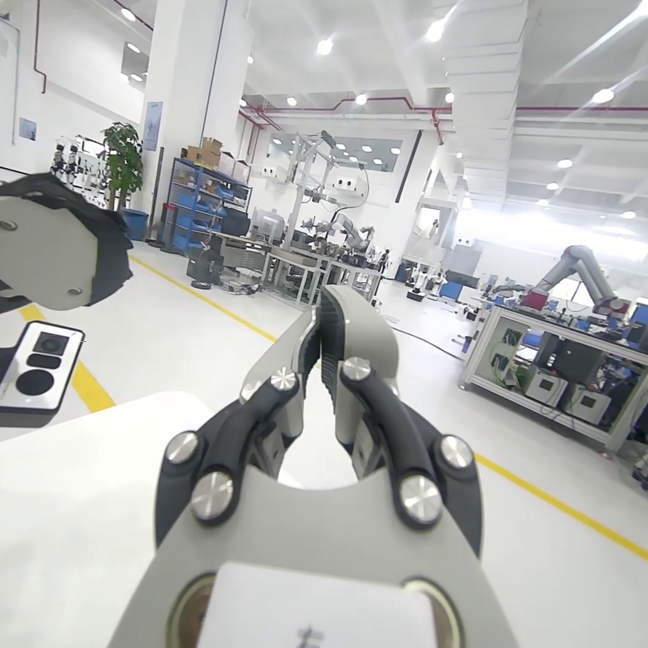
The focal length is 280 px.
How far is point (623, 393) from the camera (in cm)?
236.9
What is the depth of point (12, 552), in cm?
26.5
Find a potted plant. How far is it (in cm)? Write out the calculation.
Position in the image: (120, 147)
Edges: (105, 165), (141, 163)
Apparent span = sqrt((141 - 105)^2 + (165 - 163)^2) = 36 px
True span: about 57.2 cm
Distance from the camera = focal length * true span / apparent span = 280 * 57.2 / 36 = 444.9 cm
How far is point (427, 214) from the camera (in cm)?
664.1
